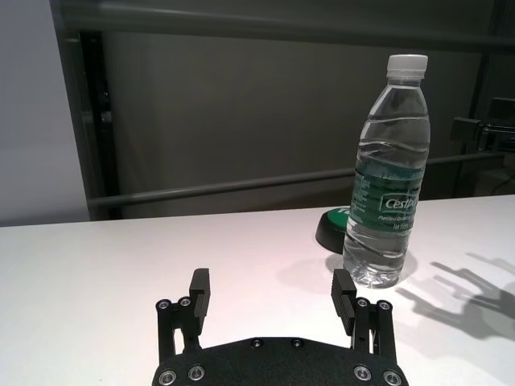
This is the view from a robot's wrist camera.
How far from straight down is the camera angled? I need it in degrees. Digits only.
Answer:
69
